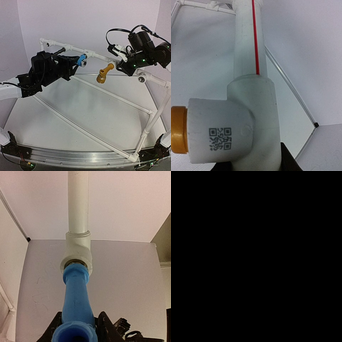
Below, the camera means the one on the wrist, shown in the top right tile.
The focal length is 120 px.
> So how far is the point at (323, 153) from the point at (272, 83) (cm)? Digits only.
60.2
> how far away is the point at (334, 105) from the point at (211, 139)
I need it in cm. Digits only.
66.1
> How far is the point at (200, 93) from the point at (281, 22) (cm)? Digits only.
47.4
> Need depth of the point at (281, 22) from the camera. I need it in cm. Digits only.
52.9
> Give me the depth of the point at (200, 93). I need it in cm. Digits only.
42.4
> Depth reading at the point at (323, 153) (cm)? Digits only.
47.1
